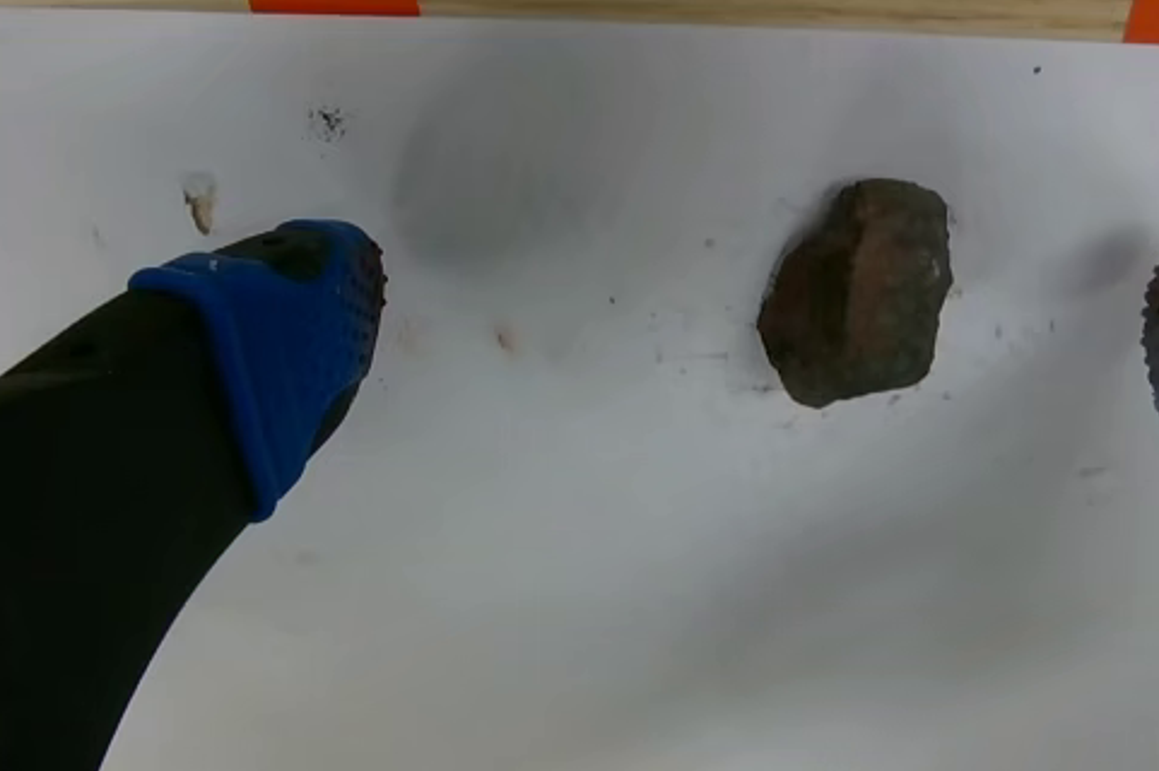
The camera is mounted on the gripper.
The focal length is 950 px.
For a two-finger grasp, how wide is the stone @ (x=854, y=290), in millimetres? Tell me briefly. To grasp the stone @ (x=854, y=290), the gripper must open about 21mm.
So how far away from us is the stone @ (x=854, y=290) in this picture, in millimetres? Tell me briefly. The z-distance from the camera to the stone @ (x=854, y=290) is 106mm.
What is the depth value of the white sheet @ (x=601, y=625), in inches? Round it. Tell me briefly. From the lens, the white sheet @ (x=601, y=625) is about 6in away.
